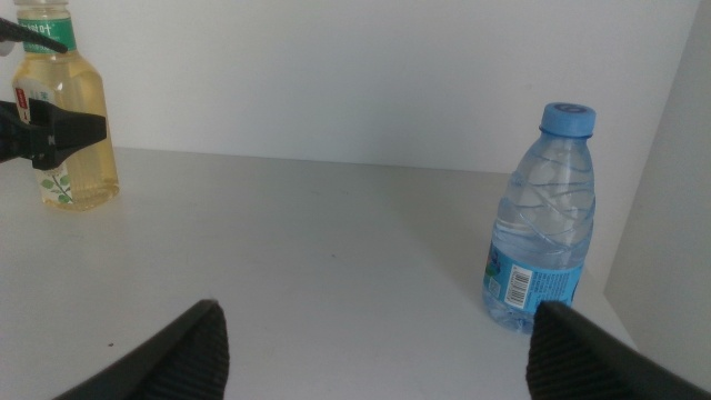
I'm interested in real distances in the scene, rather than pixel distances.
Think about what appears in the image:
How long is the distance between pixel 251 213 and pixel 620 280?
0.502 m

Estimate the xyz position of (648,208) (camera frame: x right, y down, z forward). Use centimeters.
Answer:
(36.3, 1.1, 62.8)

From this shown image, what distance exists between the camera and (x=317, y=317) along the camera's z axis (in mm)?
379

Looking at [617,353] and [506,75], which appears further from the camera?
[506,75]

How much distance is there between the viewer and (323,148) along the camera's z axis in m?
0.642

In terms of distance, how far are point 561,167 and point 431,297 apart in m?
0.151

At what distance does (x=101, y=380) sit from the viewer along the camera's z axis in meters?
0.080

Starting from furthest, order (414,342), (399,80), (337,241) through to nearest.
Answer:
(399,80) > (337,241) > (414,342)

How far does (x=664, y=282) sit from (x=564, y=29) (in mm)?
314

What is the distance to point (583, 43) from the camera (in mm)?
568

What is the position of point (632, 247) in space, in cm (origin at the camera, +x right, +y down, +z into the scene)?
(36.1, 6.3, 65.8)

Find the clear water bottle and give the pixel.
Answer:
[544,223]

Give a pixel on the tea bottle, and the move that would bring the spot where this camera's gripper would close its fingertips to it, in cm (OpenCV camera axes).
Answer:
(84, 87), offset (-25.2, -13.3, 33.9)

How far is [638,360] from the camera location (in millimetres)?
87

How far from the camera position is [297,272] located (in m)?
0.428

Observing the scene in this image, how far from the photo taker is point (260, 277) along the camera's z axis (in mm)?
420

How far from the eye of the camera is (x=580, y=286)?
0.442 metres

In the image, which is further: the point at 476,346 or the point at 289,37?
the point at 289,37

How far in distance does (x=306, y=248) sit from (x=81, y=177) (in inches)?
8.93
